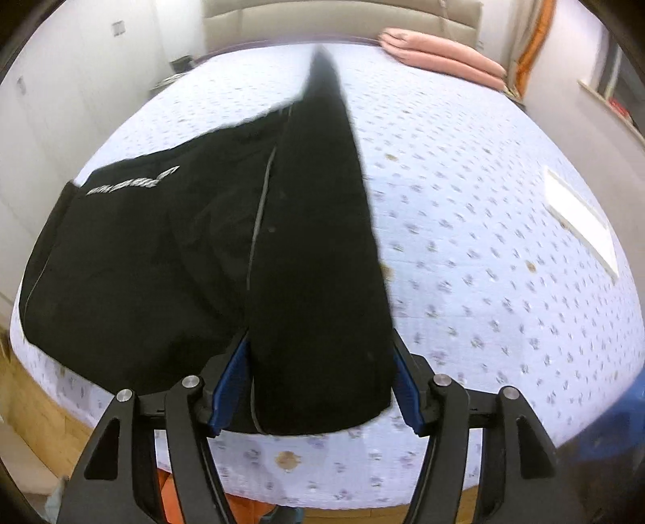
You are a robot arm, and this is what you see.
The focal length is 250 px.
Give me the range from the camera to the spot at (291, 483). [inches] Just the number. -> 6.6
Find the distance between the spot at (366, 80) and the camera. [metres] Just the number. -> 0.655
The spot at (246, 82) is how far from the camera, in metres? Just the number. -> 0.667
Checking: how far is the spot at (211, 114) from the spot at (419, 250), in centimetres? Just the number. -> 61.4
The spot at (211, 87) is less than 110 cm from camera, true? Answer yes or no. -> Yes
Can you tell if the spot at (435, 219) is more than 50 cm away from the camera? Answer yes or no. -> No
